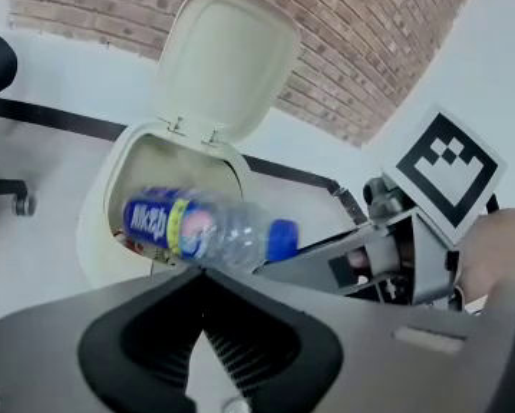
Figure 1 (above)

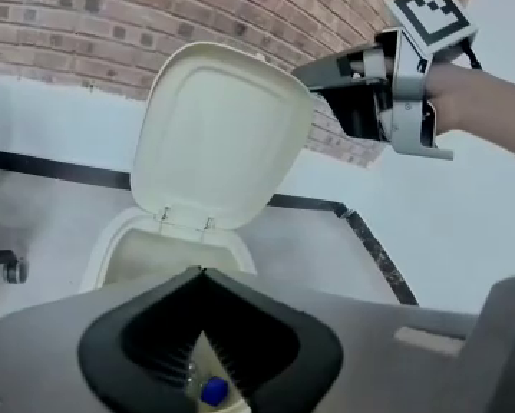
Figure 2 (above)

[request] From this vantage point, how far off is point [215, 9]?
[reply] roughly 44.5 centimetres
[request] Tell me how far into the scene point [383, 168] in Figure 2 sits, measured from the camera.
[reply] roughly 135.4 centimetres
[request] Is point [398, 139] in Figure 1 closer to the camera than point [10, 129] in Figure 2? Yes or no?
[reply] no
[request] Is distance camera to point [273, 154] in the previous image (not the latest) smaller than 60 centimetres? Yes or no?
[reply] no
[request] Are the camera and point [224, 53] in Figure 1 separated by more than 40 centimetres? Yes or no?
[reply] no
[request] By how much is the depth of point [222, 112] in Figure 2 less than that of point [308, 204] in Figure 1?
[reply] 105.7 centimetres
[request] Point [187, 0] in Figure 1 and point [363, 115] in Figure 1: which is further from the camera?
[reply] point [363, 115] in Figure 1
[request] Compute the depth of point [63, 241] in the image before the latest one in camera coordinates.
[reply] roughly 41.6 centimetres
